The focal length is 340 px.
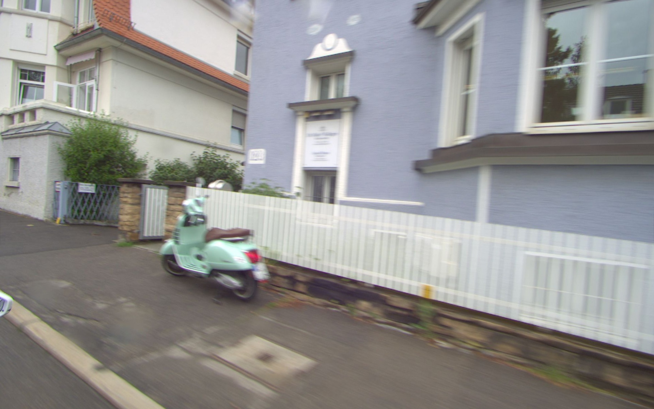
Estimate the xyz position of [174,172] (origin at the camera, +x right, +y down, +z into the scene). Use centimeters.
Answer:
(-526, -135, 1144)

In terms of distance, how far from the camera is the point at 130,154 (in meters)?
10.2

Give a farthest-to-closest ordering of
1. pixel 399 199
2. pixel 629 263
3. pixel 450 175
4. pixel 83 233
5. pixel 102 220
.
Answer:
pixel 102 220, pixel 83 233, pixel 399 199, pixel 450 175, pixel 629 263

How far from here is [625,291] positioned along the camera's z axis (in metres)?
3.53

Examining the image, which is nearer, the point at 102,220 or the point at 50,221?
the point at 50,221

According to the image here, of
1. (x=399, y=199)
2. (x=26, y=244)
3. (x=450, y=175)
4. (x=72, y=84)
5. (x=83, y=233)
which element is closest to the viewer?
(x=450, y=175)

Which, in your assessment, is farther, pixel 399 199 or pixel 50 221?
pixel 50 221

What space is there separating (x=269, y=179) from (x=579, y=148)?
5.57m

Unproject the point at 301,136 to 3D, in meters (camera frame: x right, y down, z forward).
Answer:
(-0.56, -1.54, 6.96)

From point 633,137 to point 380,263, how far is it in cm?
294

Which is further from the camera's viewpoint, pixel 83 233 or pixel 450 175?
pixel 83 233

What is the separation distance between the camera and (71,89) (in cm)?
1211

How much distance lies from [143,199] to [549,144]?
23.3ft

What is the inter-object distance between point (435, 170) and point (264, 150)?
392 cm

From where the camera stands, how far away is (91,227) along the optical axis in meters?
8.93

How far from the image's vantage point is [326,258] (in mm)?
4615

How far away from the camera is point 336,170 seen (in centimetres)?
654

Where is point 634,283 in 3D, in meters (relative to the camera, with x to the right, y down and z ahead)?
(2.64, 0.57, 2.89)

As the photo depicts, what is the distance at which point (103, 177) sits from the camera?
367 inches

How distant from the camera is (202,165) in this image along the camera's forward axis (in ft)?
42.5

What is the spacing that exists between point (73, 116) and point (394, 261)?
1048cm

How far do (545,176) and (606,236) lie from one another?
33.3 inches

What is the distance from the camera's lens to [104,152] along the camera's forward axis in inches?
364
